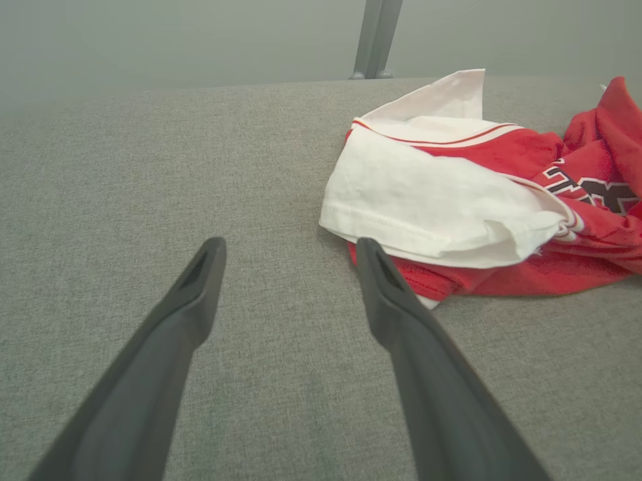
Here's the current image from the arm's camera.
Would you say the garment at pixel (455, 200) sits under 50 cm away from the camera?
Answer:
yes
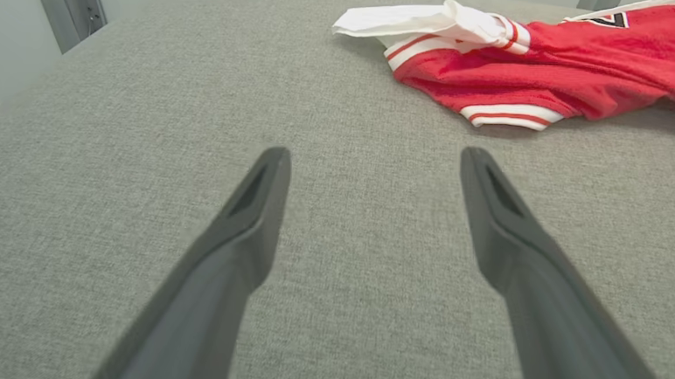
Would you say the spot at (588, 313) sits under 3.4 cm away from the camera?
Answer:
no
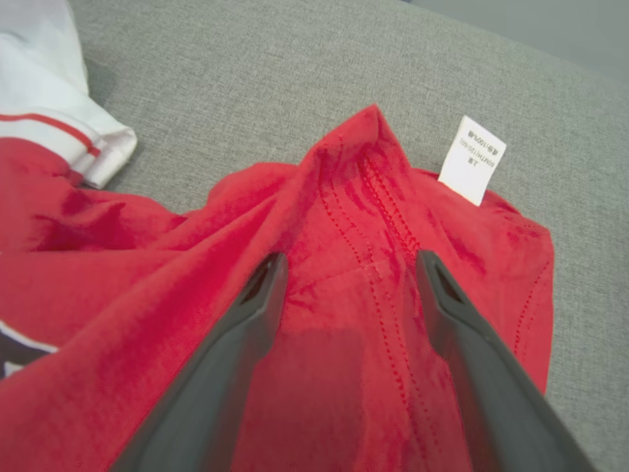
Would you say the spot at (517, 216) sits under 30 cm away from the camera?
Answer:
yes
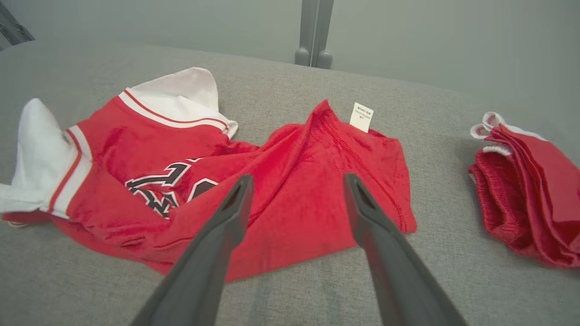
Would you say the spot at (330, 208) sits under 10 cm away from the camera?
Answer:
no
